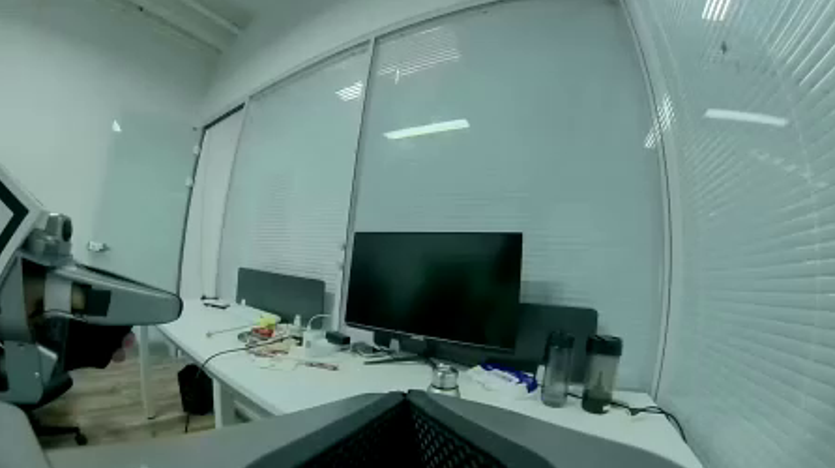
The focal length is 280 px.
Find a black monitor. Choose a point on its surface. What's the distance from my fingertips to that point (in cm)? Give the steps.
Where the fingertips would meet: pixel (392, 386), depth ≈ 10.7 cm
Black monitor: pixel (444, 287), depth ≈ 88.6 cm
Ahead = object depth - fingertip depth = 88.6 - 10.7 = 77.9 cm
Right of the fingertips ≈ 11.6 cm
Down from the fingertips ≈ 5.3 cm
Straight-line distance = sqrt(ahead^2 + right^2 + down^2) = sqrt(77.9^2 + 11.6^2 + 5.3^2) = 78.9 cm
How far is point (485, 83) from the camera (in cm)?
104.9
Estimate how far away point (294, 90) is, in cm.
166.4
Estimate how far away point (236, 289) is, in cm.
162.1
